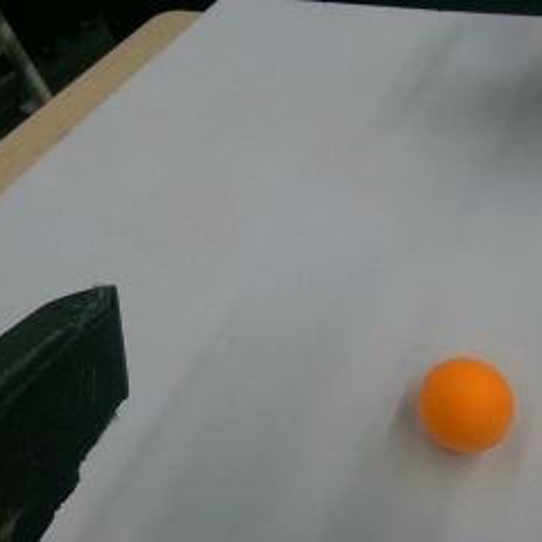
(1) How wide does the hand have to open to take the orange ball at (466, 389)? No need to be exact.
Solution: 4 cm
